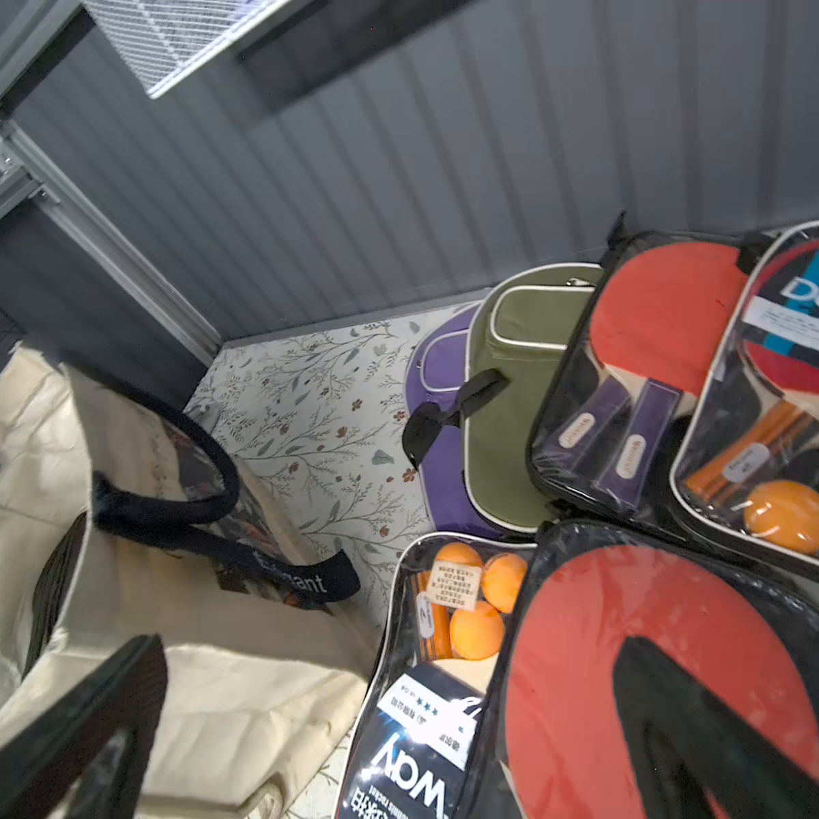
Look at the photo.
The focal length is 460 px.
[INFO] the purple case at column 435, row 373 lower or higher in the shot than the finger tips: higher
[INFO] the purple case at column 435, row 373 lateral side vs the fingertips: right
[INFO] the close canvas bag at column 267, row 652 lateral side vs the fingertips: left
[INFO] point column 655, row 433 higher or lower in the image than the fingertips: higher
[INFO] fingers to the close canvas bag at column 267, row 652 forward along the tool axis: 12.8 centimetres
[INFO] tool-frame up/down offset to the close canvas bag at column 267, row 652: down: 16.9 centimetres
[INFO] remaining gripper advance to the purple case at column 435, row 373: 42.3 centimetres
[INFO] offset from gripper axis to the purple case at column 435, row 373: right: 4.0 centimetres; down: 11.9 centimetres
